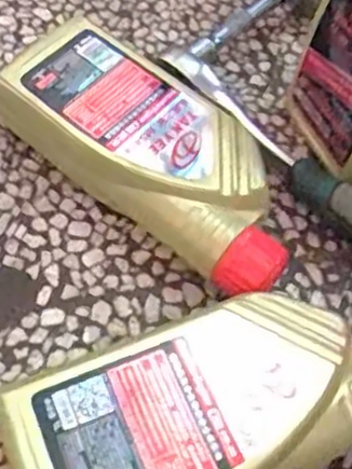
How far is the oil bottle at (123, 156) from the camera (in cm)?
54.2
